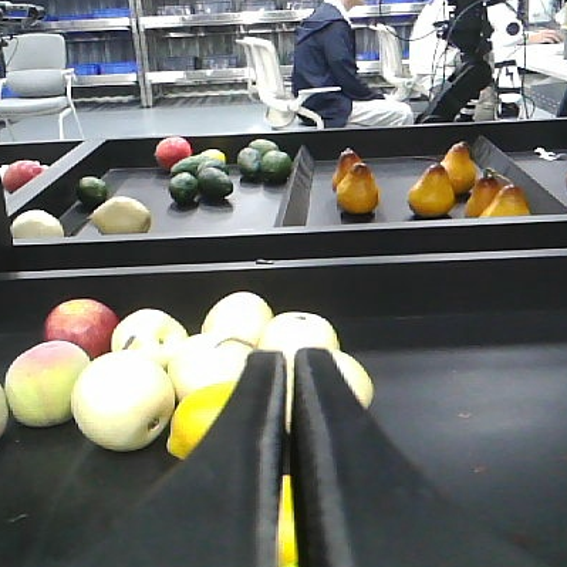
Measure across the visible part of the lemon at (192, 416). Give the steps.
Real size ~ 6.5 cm
Opposite edges: (169, 450), (217, 383)
Apparent size = sqrt((217 - 169)**2 + (450 - 383)**2) = 82 px
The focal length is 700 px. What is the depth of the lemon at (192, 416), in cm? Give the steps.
Depth = focal length * real size / apparent size = 700 * 6.5 / 82 = 55.5 cm
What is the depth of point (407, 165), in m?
1.534
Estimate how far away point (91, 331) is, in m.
0.723
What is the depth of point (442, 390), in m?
0.678
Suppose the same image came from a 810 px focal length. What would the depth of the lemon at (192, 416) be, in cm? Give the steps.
Depth = focal length * real size / apparent size = 810 * 6.5 / 82 = 64.2 cm
